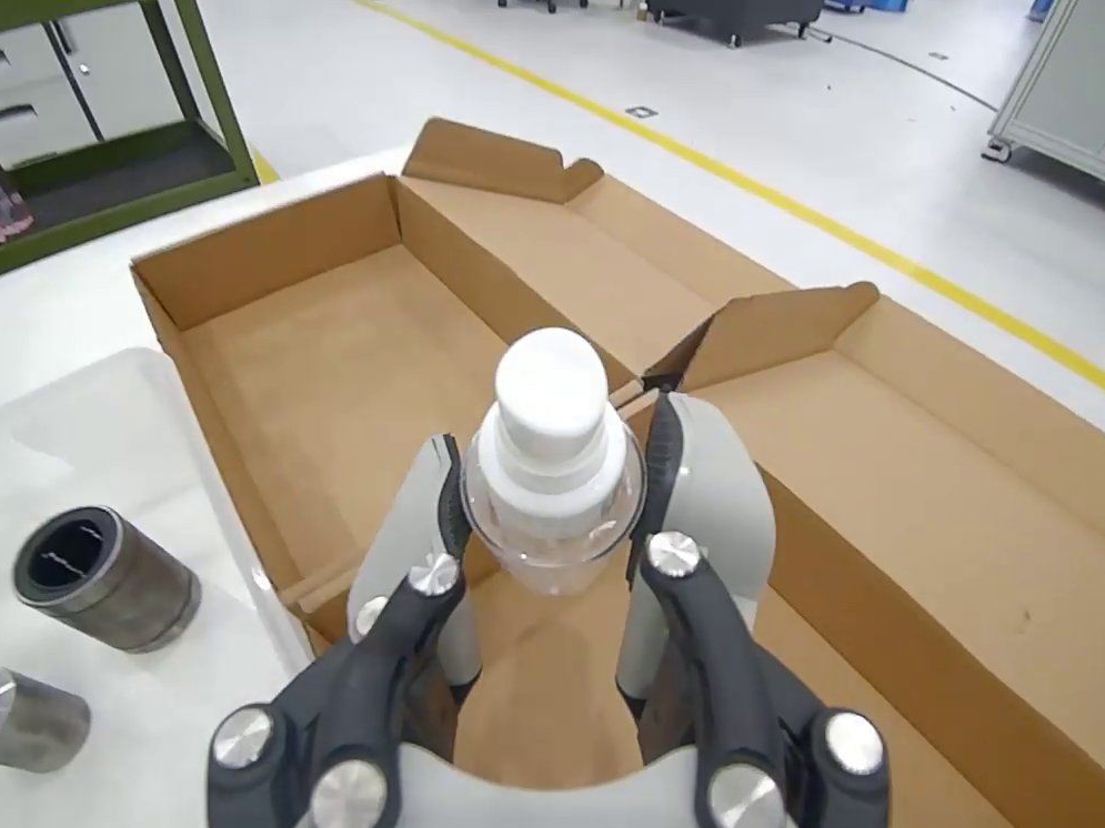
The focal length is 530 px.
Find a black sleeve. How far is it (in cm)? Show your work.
Position in the image: (104, 579)
Endpoints: (31, 535), (187, 624)
Span in pixels = √((187 − 31)² + (624 − 535)²) = 180 px
Physical span ≈ 8.2 cm
Depth = focal length × physical span / span in pixels = 530 × 8.2 / 180 = 24.1 cm
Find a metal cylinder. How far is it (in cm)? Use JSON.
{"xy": [11, 719], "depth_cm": 20.7}
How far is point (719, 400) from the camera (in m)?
0.296
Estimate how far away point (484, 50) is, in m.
2.563
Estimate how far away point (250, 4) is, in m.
3.138
